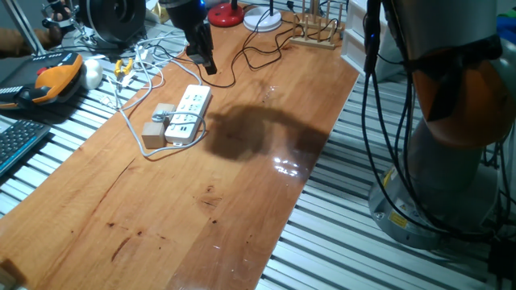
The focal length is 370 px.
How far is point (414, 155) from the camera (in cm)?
67.9
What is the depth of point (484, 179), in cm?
66.2
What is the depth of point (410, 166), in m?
0.68
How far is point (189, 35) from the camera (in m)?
0.75
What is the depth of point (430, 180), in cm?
65.7
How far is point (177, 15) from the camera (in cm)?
72.5
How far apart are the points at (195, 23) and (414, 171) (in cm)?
50.4
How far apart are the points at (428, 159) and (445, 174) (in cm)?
3.8
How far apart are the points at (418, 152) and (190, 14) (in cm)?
50.4
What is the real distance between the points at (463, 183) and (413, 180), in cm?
8.0
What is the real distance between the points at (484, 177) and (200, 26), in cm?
62.2
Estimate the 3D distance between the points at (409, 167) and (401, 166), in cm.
1.7
